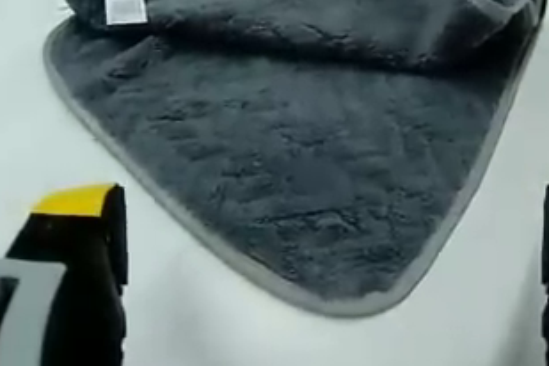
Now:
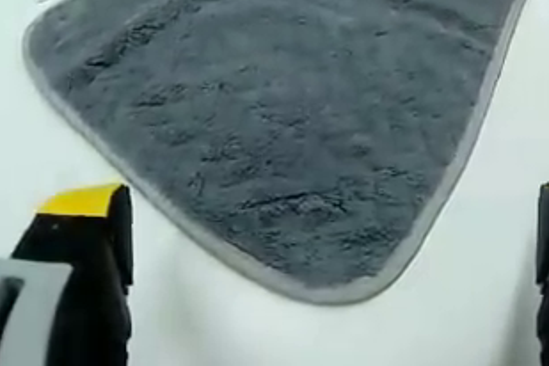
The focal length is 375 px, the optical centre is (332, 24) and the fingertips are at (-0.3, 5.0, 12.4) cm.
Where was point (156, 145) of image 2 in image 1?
[178, 158]
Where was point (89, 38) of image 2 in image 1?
[112, 50]
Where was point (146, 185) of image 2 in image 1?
[165, 196]
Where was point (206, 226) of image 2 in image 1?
[225, 238]
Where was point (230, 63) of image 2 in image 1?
[251, 82]
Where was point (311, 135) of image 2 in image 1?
[329, 156]
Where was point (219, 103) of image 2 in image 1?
[240, 121]
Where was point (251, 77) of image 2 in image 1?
[272, 97]
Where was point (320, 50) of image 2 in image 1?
[339, 74]
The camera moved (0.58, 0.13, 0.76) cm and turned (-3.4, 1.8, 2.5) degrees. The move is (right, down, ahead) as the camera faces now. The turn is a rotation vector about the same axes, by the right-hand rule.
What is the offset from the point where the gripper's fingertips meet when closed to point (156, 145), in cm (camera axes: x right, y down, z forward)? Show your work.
Match in image 1: (178, 158)
Lens distortion: too large to triangulate
Depth by eye ≈ 16.3 cm
Right of the camera ≈ -8.6 cm
Down from the camera ≈ 5.9 cm
Offset = (right, down, depth) - fingertips = (-8.6, 5.9, 16.3) - (-0.3, 5.0, 12.4) = (-8.3, 0.9, 3.9) cm
Would closing now pinch that exact spot? no
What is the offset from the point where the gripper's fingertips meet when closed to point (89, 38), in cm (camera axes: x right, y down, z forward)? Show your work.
Match in image 1: (112, 50)
Lens distortion: too large to triangulate
Depth by eye ≈ 23.2 cm
Right of the camera ≈ -17.7 cm
Down from the camera ≈ 1.0 cm
Offset = (right, down, depth) - fingertips = (-17.7, 1.0, 23.2) - (-0.3, 5.0, 12.4) = (-17.4, -4.0, 10.8) cm
Would closing now pinch that exact spot? no
